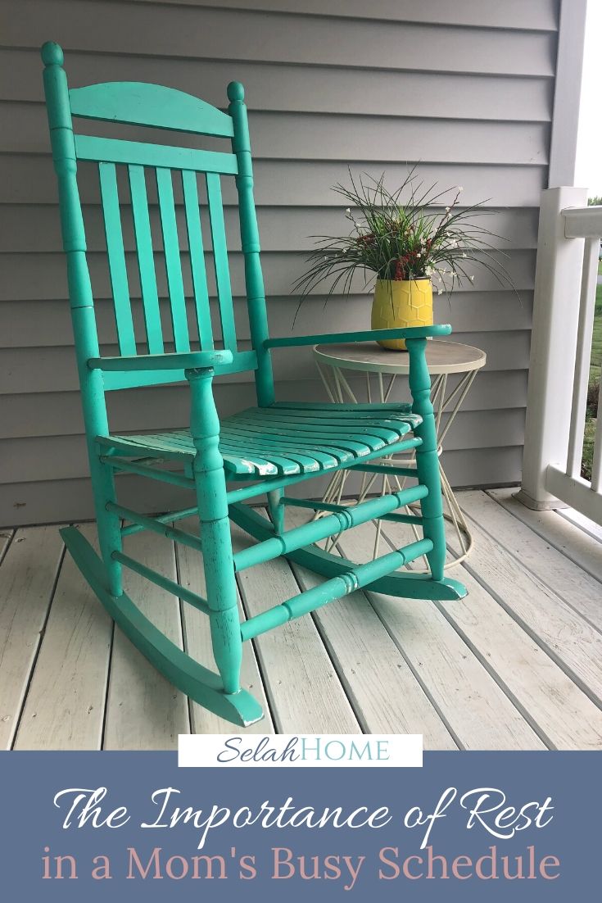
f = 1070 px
**In the real world, how wide is the chair leg at (215, 530)?
[A] 5 centimetres
[B] 3 centimetres**
A

**Of the rocking chair backrest at (165, 178) and the railing post at (551, 347), which lies nearer to the camera?
[A] the rocking chair backrest
[B] the railing post**
A

**Can you estimate how long the chair leg at (215, 530) is?
[A] 57 centimetres
[B] 26 centimetres
[C] 12 centimetres**
A

**How far does the railing post at (551, 347) extend at its longest?
[A] 138 centimetres
[B] 84 centimetres
[C] 32 centimetres
[D] 52 centimetres**
B

**Need the rocking chair backrest at (165, 178)'s length.
[A] 91 centimetres
[B] 196 centimetres
[C] 134 centimetres**
A

**How about the railing post at (551, 347), does it exceed 20 centimetres across?
[A] No
[B] Yes**
A

**Test: the yellow ceramic planter at (400, 307) width greater than 40 centimetres?
[A] No
[B] Yes**
A

